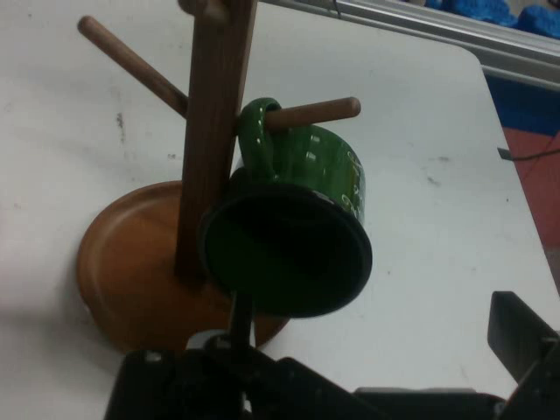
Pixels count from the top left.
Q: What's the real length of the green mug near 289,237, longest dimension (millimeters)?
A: I make the green mug near 289,237 about 108 millimeters.
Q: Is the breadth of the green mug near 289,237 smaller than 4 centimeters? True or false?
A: False.
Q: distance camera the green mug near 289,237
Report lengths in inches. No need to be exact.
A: The depth is 13 inches.
